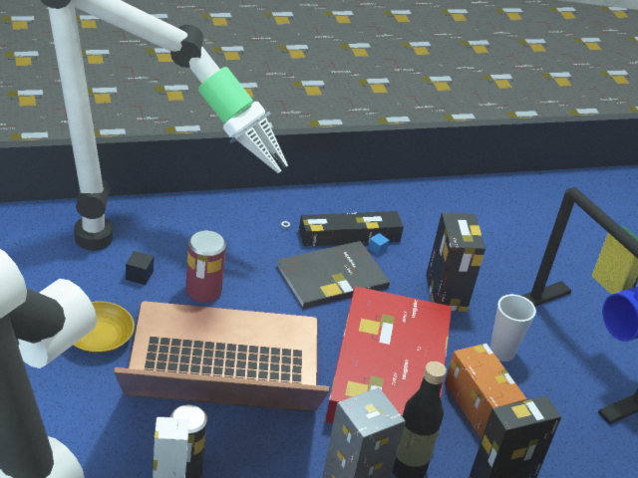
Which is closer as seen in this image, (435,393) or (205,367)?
(435,393)

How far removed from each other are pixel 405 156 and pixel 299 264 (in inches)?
15.29

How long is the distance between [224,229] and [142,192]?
191 millimetres

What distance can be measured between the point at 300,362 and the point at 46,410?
1.403ft

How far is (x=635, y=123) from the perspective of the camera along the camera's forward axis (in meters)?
2.402

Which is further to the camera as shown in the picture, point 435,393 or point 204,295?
point 204,295

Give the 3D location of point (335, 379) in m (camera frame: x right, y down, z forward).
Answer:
(0.027, 0.231, 1.798)

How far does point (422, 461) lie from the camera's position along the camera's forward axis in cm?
169.9

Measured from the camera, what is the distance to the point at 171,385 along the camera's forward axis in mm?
1674

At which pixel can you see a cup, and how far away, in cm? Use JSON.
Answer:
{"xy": [510, 326], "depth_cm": 189.2}

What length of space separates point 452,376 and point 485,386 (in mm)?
89

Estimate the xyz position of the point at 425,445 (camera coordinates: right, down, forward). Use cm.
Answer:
(16.2, 31.5, 167.2)

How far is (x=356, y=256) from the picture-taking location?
6.895 ft

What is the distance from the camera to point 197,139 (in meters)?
2.137

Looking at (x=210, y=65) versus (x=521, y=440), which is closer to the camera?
(x=521, y=440)

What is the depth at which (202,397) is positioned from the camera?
176.4cm

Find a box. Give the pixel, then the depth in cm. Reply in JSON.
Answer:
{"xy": [455, 260], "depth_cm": 195.9}

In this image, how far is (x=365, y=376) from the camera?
1.811m

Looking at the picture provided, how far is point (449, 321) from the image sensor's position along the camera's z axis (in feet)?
6.357
